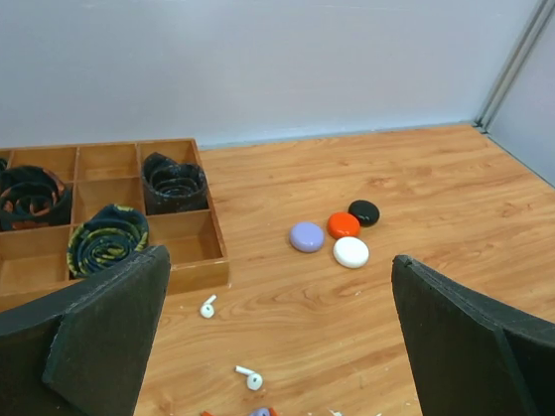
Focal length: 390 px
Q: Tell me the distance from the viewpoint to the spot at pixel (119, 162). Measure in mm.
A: 608 millimeters
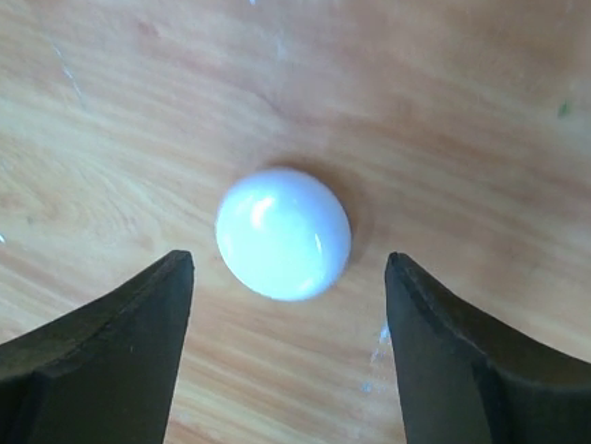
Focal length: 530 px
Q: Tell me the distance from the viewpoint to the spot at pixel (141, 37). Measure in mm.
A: 191 millimeters
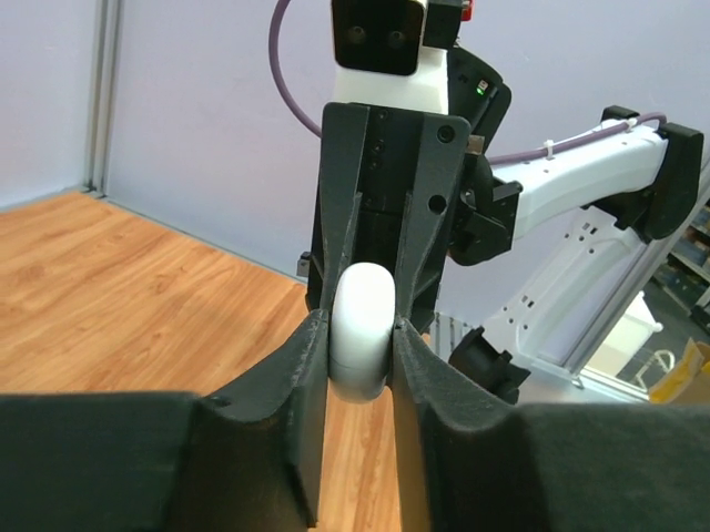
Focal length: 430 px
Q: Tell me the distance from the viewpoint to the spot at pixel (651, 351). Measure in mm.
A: 2527 millimeters
